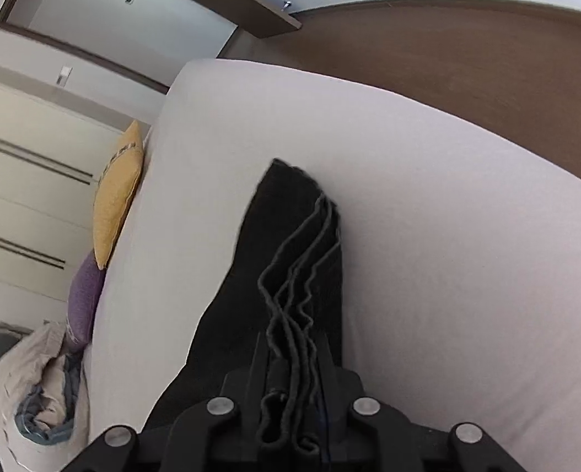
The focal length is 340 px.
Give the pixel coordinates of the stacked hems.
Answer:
(294, 289)

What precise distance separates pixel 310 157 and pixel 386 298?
0.14 m

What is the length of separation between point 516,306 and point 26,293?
2.81m

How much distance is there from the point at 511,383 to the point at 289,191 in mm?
161

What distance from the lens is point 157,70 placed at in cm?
268.8

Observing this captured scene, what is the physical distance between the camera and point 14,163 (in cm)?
157.9

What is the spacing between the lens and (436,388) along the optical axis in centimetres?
11.8

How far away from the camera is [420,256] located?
0.488 ft

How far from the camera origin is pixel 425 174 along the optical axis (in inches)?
6.36

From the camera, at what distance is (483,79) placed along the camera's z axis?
798 mm

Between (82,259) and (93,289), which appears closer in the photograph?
(93,289)

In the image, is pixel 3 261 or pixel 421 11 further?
pixel 3 261

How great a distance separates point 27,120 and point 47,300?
4.340 feet

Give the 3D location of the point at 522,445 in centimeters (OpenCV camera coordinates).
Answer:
(8.2, 7.2, 8.0)

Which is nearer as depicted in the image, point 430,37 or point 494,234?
point 494,234

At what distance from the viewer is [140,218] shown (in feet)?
2.63

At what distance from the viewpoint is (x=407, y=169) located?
0.17 meters

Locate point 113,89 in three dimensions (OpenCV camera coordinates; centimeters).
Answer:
(-123.9, -104.8, 199.7)
